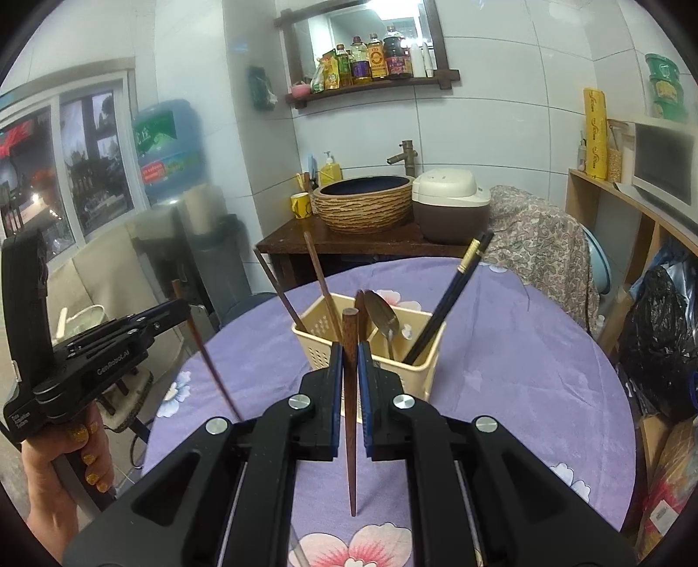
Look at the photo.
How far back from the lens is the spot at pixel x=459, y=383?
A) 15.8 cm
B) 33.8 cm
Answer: B
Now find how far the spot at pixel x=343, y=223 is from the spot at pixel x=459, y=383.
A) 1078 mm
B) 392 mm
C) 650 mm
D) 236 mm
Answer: C
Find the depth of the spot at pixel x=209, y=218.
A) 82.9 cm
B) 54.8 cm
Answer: A
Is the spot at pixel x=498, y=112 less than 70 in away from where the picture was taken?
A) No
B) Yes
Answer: B
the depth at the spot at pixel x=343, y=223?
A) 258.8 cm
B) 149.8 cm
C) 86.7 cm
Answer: C
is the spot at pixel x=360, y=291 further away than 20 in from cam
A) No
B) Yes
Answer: A
